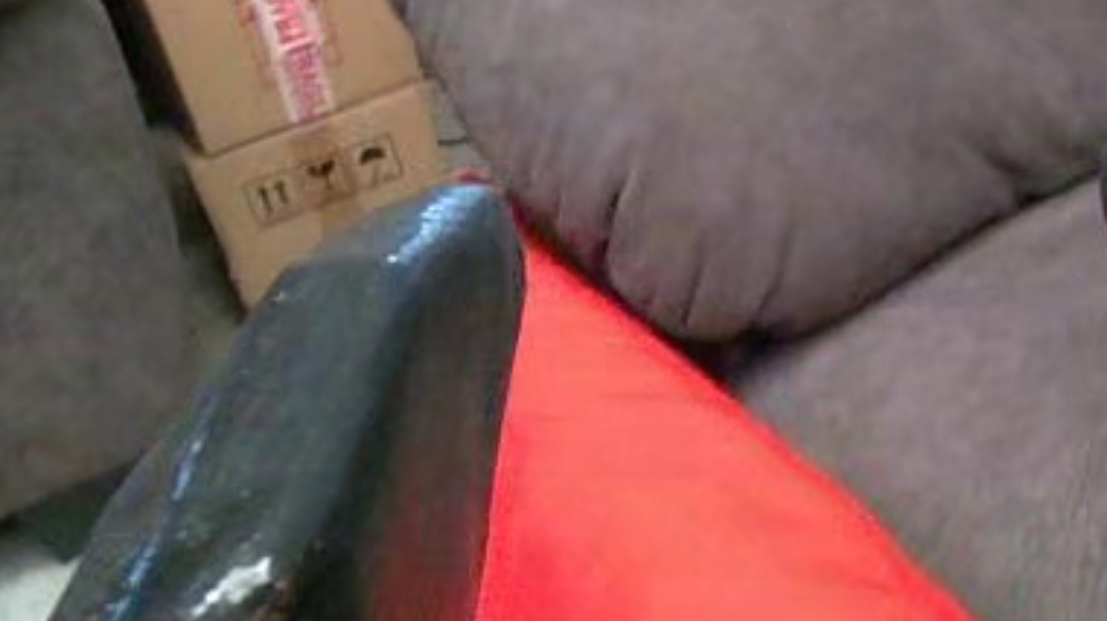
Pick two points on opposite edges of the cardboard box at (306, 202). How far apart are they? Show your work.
Actual size: about 22.6 cm
Edges: (214, 229), (441, 163)
Size in pixels = sqrt((441 - 214)^2 + (229 - 163)^2) = 236 px
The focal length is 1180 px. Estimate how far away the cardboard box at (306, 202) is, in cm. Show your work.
Depth = focal length * actual size / size in pixels = 1180 * 22.6 / 236 = 113.0 cm
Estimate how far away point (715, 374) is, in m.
0.423
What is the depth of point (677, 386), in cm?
36.6
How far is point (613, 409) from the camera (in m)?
0.354
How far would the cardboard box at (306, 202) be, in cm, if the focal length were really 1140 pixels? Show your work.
Depth = focal length * actual size / size in pixels = 1140 * 22.6 / 236 = 109.2 cm
